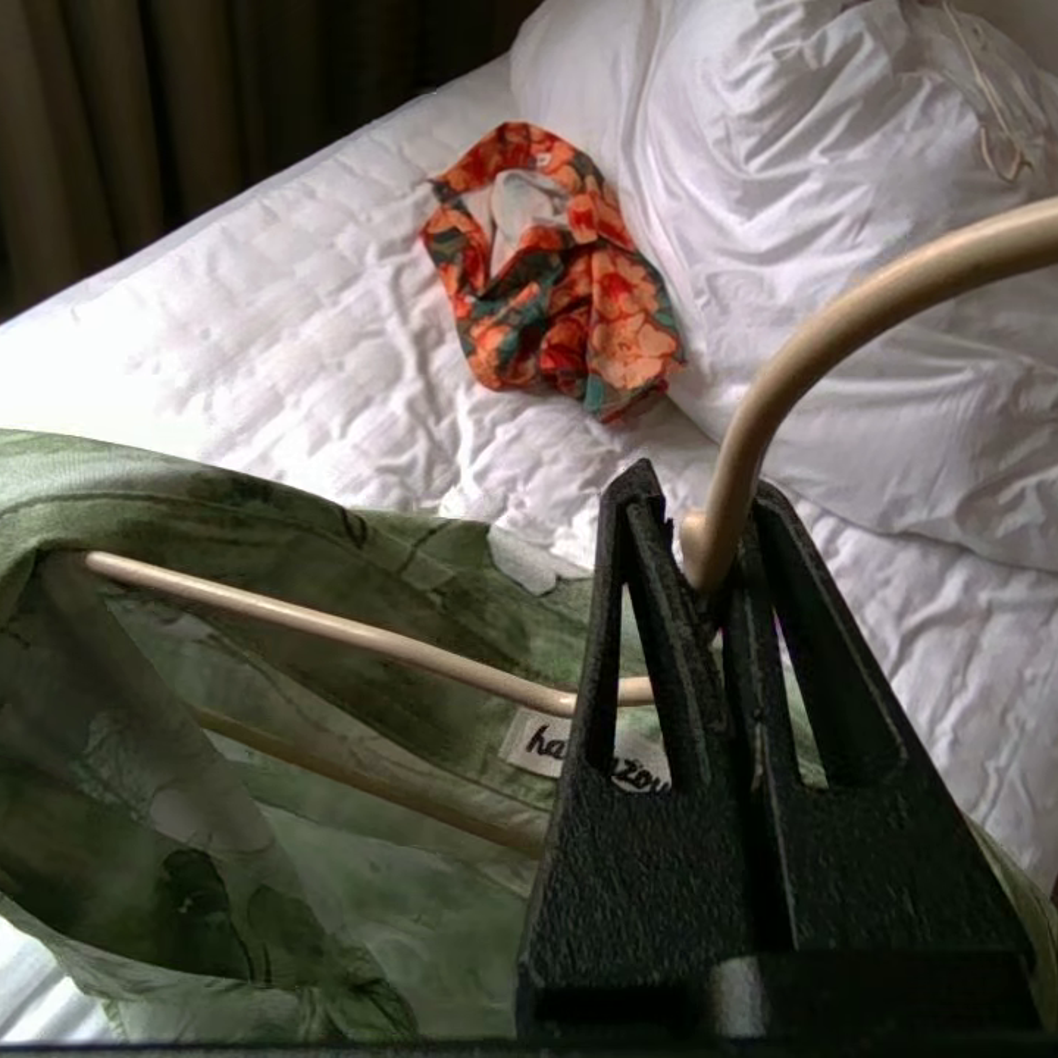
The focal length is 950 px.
Grasp planning: width of the orange floral garment?
[a] 6 in
[b] 9 in
[b] 9 in
How far off is the orange floral garment from whoever took this picture?
[a] 20 in
[b] 41 in
[b] 41 in
how far away is the pillow @ [810, 130] from the camera in this shot
[a] 38 in
[b] 61 in
[c] 95 in
[a] 38 in
